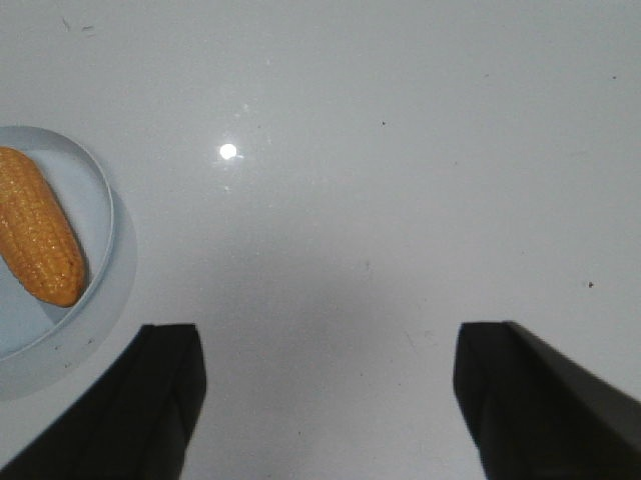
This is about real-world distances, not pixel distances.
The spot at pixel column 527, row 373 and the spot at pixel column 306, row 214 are 28.2 cm apart.
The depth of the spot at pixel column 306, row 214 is 36.6 cm.
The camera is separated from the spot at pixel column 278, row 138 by 39.1 cm.
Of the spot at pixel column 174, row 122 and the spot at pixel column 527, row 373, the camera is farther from the spot at pixel column 174, row 122.
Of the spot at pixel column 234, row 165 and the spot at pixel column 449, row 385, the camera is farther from the spot at pixel column 234, row 165.
